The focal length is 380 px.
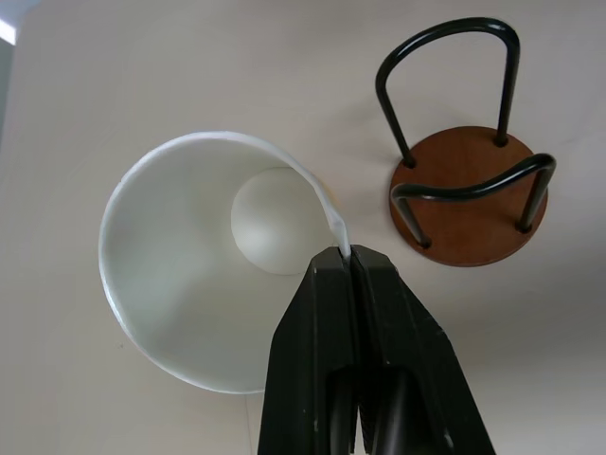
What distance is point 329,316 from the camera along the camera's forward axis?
66mm

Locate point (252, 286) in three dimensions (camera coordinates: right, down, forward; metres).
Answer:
(-0.022, 0.025, 0.160)

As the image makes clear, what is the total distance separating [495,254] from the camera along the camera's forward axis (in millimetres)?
240

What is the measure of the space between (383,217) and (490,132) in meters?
0.10

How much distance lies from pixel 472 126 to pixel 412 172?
0.169 ft

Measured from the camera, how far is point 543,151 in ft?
0.82

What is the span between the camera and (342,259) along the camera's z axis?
0.09 m

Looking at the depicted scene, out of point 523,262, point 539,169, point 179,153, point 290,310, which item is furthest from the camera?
point 523,262

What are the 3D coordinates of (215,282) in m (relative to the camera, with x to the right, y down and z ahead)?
(-0.035, 0.021, 0.149)

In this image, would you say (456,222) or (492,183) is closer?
(492,183)

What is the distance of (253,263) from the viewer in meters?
0.17

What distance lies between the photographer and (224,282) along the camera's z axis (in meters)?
0.15

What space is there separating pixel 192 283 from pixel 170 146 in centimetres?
6.2

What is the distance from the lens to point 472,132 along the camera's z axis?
0.867 ft

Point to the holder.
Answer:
(464, 204)

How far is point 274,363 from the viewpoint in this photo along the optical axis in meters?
0.06

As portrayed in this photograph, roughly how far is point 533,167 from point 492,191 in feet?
0.06

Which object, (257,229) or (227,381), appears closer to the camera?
(227,381)
